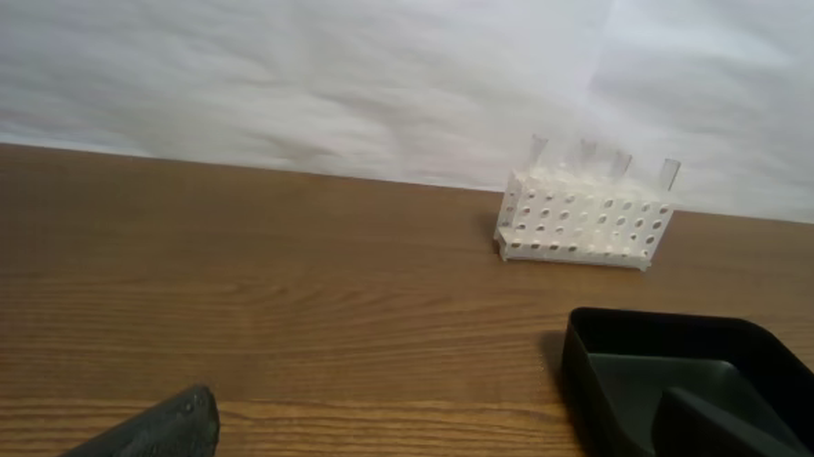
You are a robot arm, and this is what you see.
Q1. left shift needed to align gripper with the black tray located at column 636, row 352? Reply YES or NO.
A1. NO.

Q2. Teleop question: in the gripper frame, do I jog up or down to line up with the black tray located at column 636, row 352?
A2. down

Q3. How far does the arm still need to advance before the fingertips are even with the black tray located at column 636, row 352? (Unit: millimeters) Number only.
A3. 246

